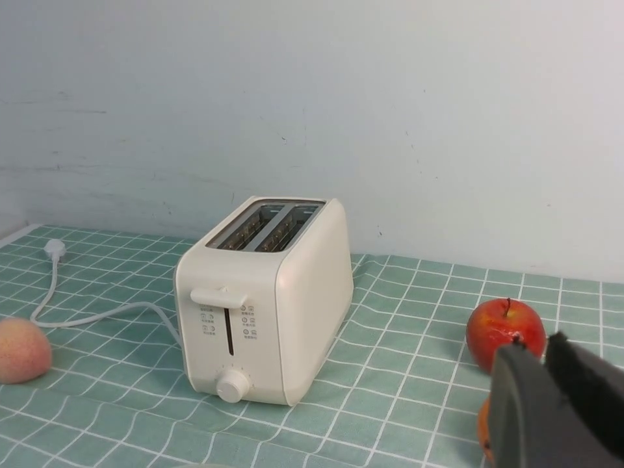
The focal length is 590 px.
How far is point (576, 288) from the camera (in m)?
0.809
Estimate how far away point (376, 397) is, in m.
0.633
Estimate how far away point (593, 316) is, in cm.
73.9
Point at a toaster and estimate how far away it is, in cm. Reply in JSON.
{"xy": [264, 272], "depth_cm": 55.7}
